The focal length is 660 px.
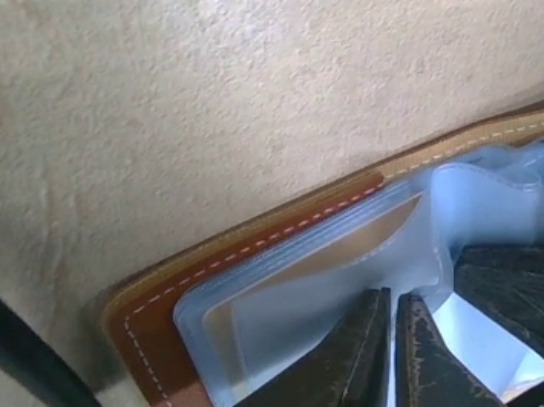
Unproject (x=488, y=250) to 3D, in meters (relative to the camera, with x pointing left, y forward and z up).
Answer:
(-0.049, 0.144, -0.011)

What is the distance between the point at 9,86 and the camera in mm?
96

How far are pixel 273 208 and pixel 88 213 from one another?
33 millimetres

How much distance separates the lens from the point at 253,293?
0.440ft

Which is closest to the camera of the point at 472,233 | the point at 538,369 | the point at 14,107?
the point at 14,107

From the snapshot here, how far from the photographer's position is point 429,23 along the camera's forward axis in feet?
0.387

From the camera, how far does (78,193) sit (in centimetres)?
11.0

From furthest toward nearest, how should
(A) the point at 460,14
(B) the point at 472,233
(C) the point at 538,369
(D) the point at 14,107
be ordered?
1. (C) the point at 538,369
2. (B) the point at 472,233
3. (A) the point at 460,14
4. (D) the point at 14,107

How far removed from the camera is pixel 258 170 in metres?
0.122

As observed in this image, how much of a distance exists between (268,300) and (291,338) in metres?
0.015

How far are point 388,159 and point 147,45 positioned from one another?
54 millimetres

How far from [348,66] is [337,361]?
0.051 m

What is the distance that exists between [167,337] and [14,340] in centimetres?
3.3

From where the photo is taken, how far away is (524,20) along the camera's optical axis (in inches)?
4.99

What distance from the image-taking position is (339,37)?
112 millimetres

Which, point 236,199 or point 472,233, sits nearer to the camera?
point 236,199

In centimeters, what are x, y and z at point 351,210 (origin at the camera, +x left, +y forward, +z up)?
(-1.6, 13.3, -0.1)

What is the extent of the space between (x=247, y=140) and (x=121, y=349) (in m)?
0.044

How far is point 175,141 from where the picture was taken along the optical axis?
4.37 inches

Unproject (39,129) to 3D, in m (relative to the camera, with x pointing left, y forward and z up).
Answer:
(0.031, 0.101, 0.010)

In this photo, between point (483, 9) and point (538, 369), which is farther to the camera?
point (538, 369)

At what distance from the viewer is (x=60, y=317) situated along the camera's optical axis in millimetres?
123
